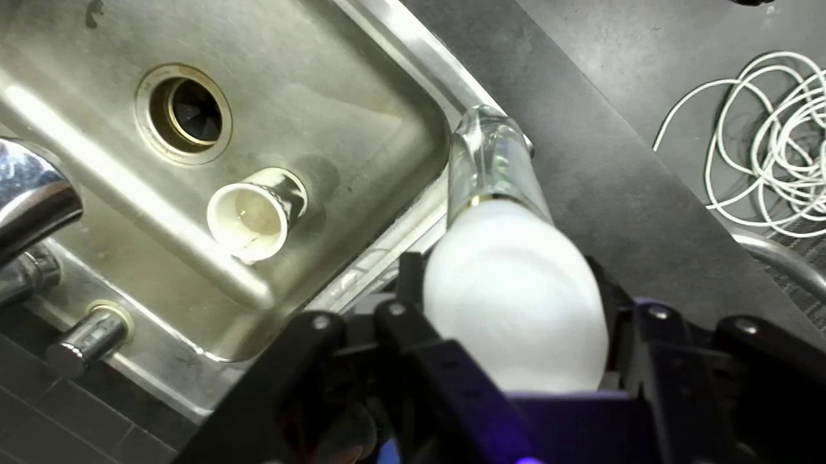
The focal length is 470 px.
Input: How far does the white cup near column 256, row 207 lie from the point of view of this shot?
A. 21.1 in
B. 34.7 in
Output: A.
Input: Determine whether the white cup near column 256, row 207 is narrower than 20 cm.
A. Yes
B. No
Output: A.
